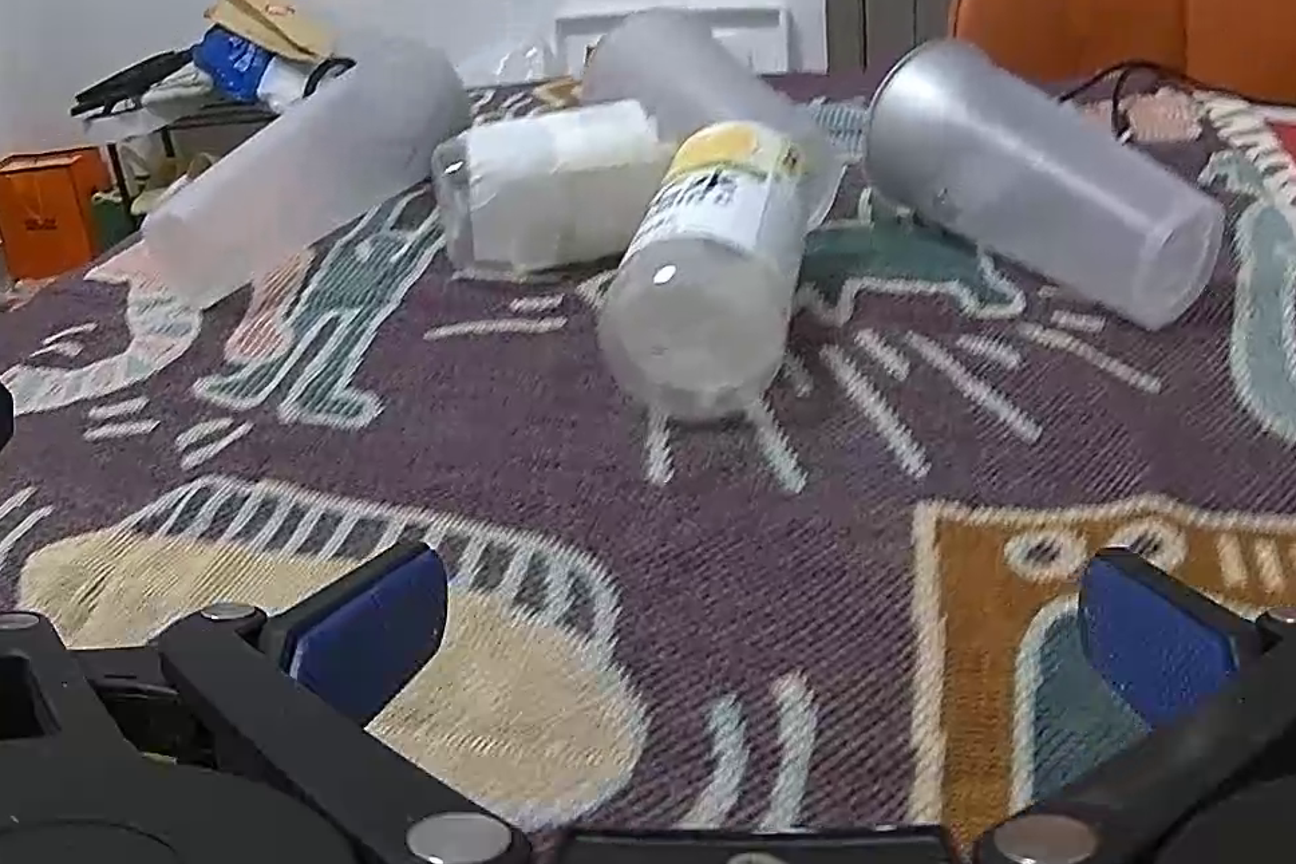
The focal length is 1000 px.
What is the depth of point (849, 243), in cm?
44.1
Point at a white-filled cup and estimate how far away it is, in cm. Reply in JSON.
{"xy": [546, 198], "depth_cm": 41.0}
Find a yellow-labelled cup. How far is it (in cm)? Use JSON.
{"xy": [714, 265], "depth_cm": 31.6}
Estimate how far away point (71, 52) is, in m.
2.004
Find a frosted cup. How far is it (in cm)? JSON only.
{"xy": [305, 172], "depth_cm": 45.0}
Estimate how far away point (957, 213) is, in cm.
42.0
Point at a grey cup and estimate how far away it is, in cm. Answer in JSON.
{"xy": [1042, 192], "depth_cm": 38.2}
